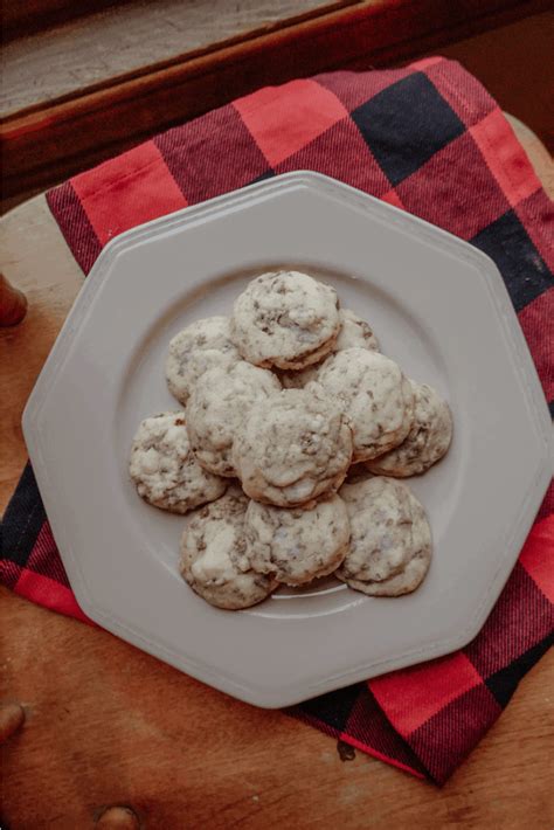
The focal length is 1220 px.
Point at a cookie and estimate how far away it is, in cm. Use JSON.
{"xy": [222, 555], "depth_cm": 59.6}
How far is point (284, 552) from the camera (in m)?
0.578
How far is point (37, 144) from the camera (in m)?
0.777
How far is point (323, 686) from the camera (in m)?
0.607
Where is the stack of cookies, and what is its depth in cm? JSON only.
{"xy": [291, 449], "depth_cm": 55.5}
